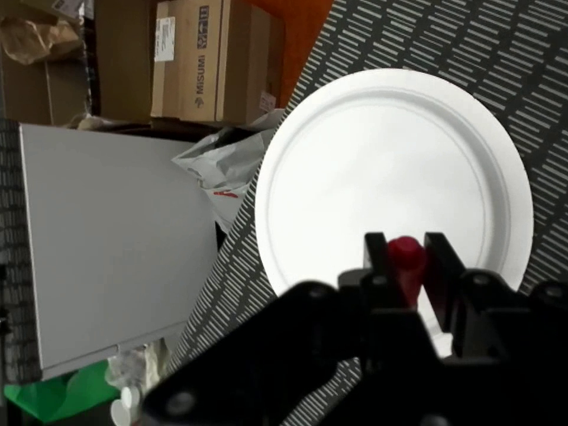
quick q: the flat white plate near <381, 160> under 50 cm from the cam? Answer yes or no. yes
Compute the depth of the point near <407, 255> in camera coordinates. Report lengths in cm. 15.0
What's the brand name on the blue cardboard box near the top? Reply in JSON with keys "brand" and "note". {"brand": "MISUMI", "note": "the box is brown, not blue"}
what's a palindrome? It's a word or phrase that reads the same forwards and backwards, like "level".
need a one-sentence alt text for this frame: A black gripper holds a red object over a round white plate on a dark surface patterned with light dashes.
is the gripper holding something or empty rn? holding something red
